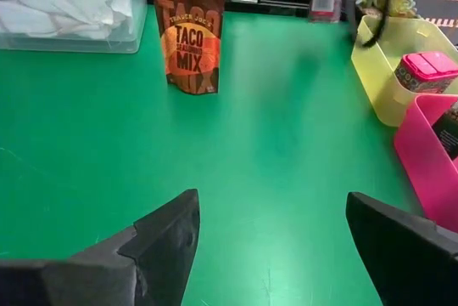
Distance from the claw tips to the packet at (189,18) is estimated at 275 millimeters.
Horizontally, the red lid at (430,65) is offset from the gripper to the right.
In the end effector frame, the vertical misalignment between the approach axis and the red lid at (430,65) is 41 millimeters up.
The range from the camera to the pink box at (442,177) is 280 millimeters.
In this image, the pink box at (442,177) sits on the gripper's right.
